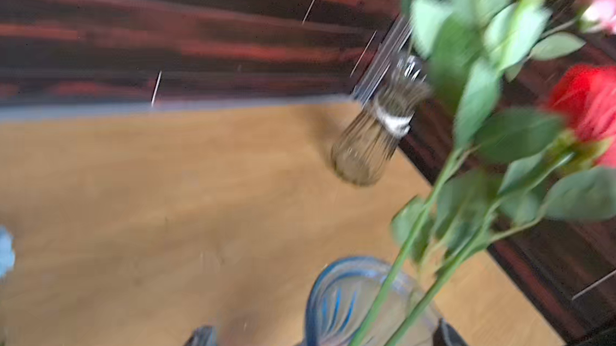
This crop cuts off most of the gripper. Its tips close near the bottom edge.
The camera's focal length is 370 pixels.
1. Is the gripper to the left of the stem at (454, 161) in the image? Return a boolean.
true
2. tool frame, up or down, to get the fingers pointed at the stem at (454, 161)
In gripper coordinates, the vertical direction toward the stem at (454, 161) is down.
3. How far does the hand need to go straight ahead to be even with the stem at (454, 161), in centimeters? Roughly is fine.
Close to 14 cm.
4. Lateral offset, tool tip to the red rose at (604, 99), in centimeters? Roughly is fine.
18 cm to the right to line up with the red rose at (604, 99).
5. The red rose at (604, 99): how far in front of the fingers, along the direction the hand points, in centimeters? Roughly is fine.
Something like 15 cm.
